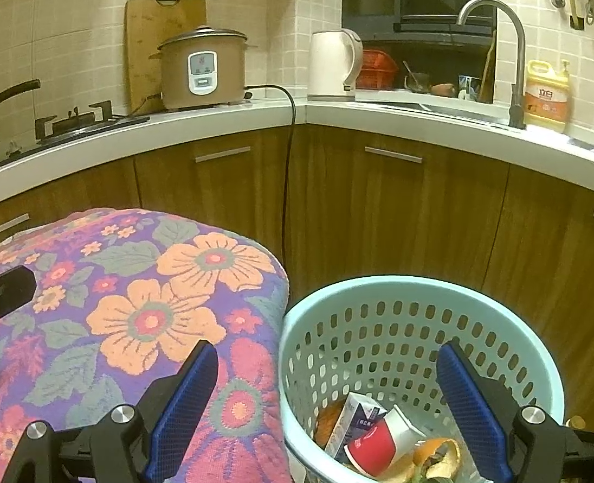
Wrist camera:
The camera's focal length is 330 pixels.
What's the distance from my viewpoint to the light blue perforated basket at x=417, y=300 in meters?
Roughly 0.368 m.
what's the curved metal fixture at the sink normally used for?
It's a faucet, used to run water for washing and rinsing.
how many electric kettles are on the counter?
just one
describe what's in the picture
A gripper faces a kitchen with a flowery cloth-covered surface on the left, a light teal plastic basket holding a few discarded-looking items, and wooden cabinets under a white counter with appliances on it.
